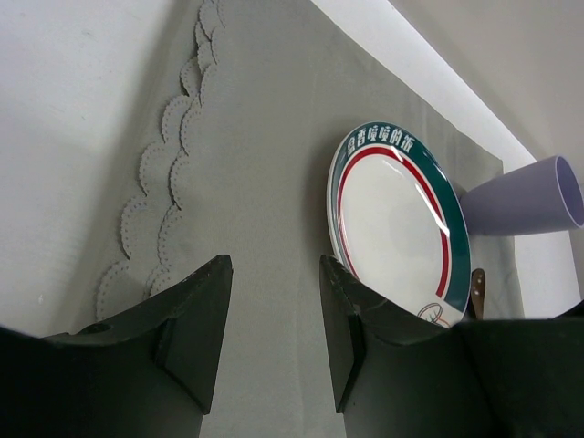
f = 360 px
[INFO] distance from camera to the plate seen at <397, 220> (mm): 332
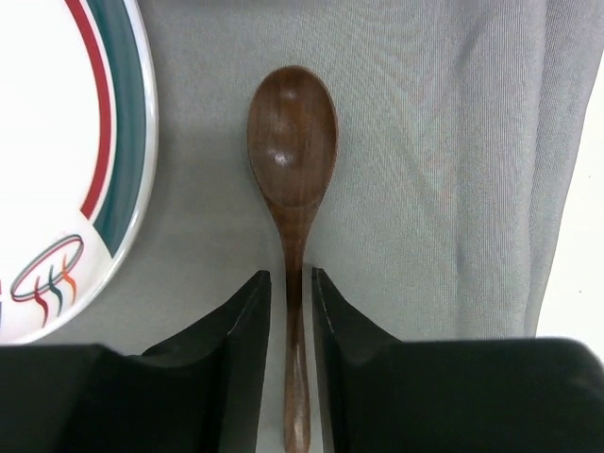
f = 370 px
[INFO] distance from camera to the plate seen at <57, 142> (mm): 140
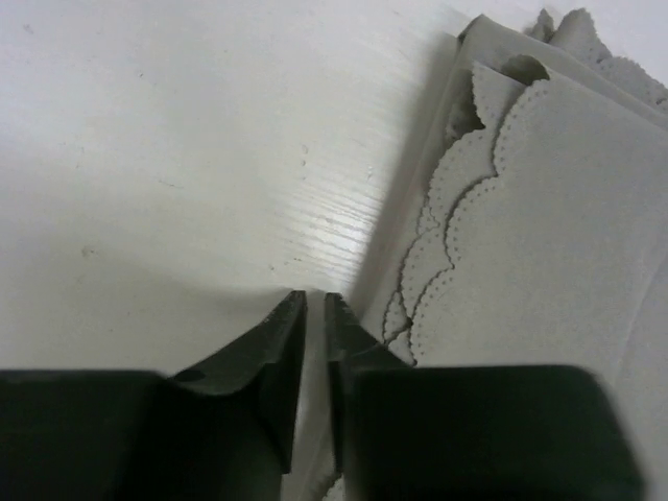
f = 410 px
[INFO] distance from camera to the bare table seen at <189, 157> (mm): 141
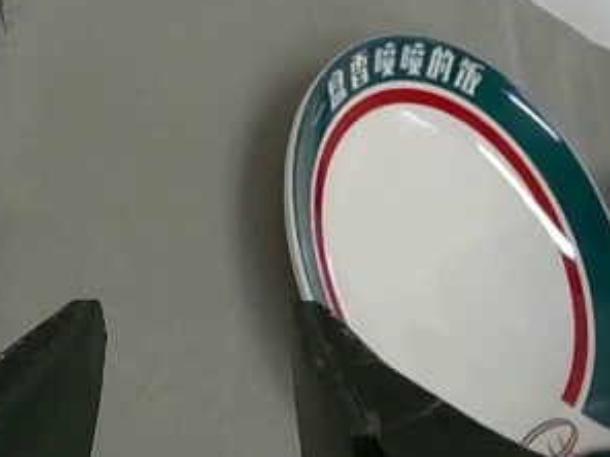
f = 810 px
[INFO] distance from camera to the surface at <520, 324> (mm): 355
